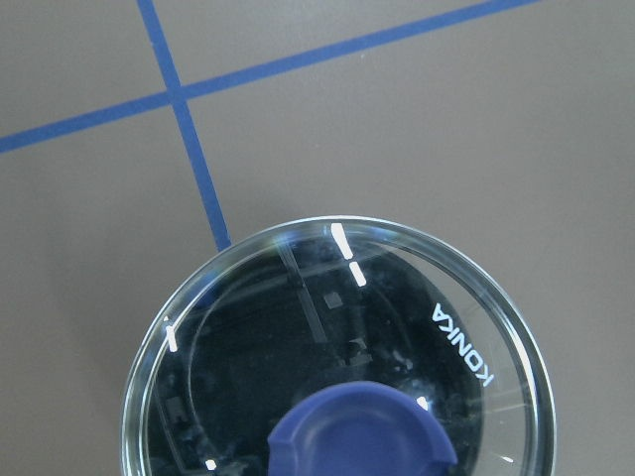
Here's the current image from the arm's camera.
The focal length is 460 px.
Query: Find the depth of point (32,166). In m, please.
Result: 0.31 m or so.
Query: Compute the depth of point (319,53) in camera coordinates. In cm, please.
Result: About 33 cm from the camera.
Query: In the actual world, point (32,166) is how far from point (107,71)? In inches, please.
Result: That's roughly 3 in.
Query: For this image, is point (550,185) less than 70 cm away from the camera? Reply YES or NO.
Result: YES.
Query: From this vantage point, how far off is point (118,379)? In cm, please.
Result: Around 30 cm.
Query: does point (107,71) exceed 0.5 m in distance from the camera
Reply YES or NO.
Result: NO.
